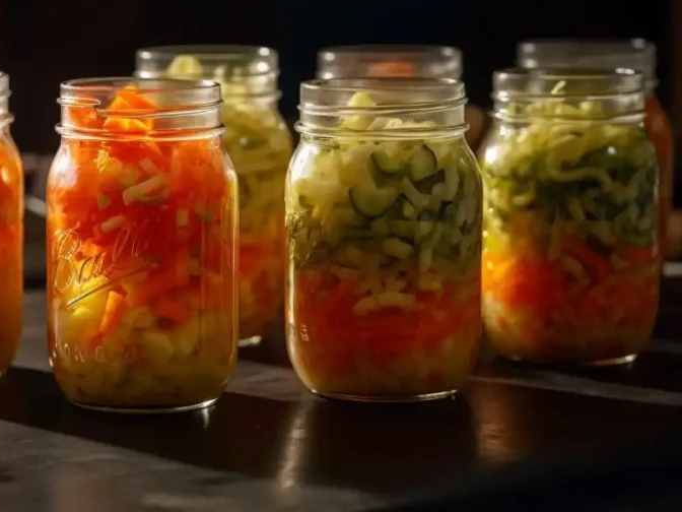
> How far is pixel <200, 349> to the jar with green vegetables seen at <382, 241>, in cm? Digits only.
8.7
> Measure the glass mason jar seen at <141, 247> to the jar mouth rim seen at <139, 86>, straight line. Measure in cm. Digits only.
7.2
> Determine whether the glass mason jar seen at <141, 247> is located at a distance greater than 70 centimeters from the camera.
yes
